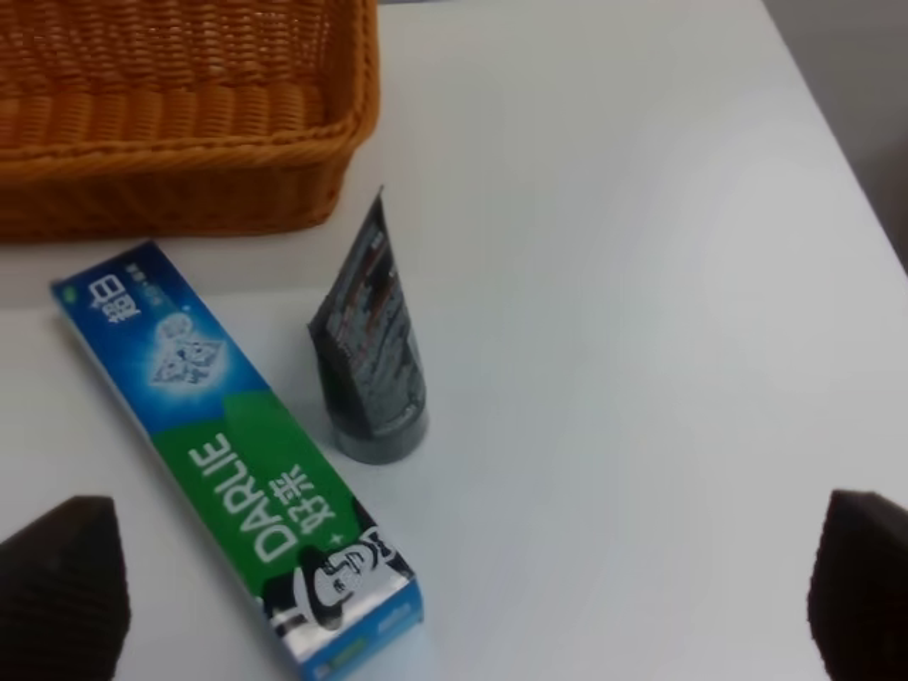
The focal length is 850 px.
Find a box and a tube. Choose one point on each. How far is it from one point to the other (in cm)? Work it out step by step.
Box: pixel (236, 449), depth ≈ 37.6 cm
Tube: pixel (368, 356), depth ≈ 35.0 cm
Difference across the image ≈ 7.3 cm
Depth difference = 37.6 - 35.0 = 2.6 cm
Total distance = sqrt(difference across the image^2 + depth difference^2) = sqrt(7.3^2 + 2.6^2) = 7.7 cm
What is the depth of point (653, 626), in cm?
36.8
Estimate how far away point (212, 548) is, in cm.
38.9
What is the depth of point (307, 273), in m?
0.488
